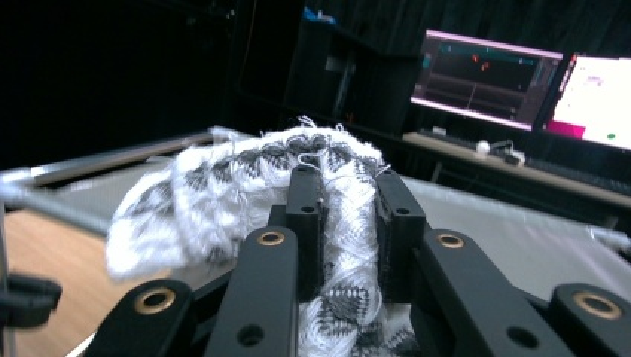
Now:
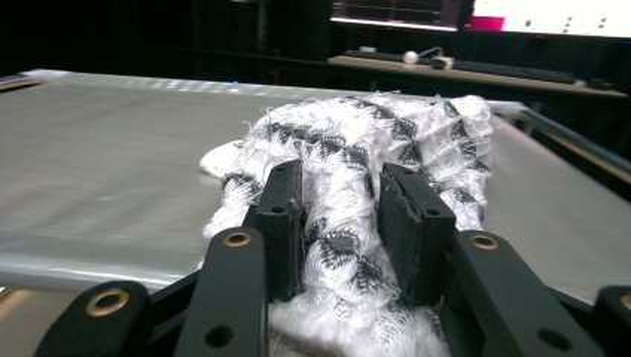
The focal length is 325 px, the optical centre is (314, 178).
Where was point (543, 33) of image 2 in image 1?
[626, 148]
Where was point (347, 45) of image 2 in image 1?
[418, 122]
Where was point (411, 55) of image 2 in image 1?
[484, 146]
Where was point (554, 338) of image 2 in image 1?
on the gripper
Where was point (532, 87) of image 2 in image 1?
[612, 201]
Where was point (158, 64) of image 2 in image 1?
[248, 111]
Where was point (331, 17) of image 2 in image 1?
[411, 97]
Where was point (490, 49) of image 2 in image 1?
[565, 153]
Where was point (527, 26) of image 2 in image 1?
[610, 139]
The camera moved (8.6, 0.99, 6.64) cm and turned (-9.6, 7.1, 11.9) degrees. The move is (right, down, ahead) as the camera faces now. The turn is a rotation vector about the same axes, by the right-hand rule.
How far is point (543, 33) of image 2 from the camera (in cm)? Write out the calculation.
Match in image 1: (626, 148)
Lens distortion: small
Corrected for the turn = (626, 148) rotated by (9.6, -7.1, -11.9) degrees = (551, 41)
Parallax in x = 551 - 543 = 8 px, too small to triangulate
Depth ≈ 126.7 cm
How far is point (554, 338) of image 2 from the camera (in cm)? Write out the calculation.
Match in image 1: it moves with the camera, so can't triangulate
Depth ≈ 4.9 cm
